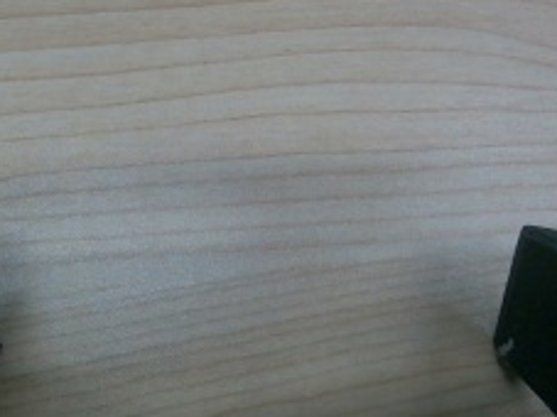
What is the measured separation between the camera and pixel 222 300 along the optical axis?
0.099m

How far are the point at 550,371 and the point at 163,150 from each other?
0.079 metres

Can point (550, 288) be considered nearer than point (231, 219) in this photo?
Yes

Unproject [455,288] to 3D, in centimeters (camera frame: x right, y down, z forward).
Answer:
(3.3, 1.5, 10.7)

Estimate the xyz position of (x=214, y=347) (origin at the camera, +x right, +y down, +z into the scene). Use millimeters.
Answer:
(-12, 25, 95)

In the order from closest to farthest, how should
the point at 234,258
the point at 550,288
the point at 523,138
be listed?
the point at 550,288, the point at 234,258, the point at 523,138

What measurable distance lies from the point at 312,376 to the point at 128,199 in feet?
0.162

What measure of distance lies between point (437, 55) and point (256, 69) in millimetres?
44

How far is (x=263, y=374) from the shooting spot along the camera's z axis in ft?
0.309

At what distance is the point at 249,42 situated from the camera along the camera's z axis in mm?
129

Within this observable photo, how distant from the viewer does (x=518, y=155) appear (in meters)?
0.124

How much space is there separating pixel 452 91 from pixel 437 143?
0.015 m

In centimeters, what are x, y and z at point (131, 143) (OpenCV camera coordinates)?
(-3.2, -1.4, 11.2)

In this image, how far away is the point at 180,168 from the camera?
111 mm

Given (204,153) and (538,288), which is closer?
(538,288)

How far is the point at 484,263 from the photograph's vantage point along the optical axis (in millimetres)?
111

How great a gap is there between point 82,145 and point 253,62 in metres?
0.044

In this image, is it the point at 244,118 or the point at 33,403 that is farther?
the point at 244,118

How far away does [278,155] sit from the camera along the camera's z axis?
0.115m

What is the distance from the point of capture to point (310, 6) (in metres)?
0.137

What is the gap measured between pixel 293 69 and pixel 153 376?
0.075 meters

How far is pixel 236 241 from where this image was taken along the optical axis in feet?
0.344

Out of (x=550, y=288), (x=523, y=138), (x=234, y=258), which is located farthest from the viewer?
(x=523, y=138)
